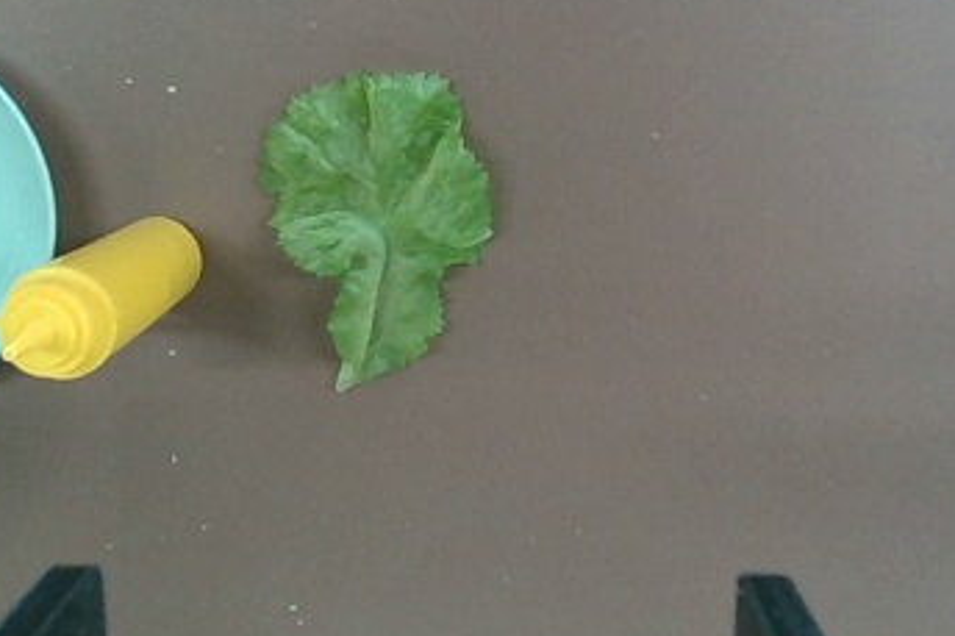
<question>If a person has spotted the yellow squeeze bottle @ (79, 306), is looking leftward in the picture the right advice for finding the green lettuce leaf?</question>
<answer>no</answer>
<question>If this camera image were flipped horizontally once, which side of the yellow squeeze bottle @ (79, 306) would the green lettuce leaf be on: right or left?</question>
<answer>left</answer>
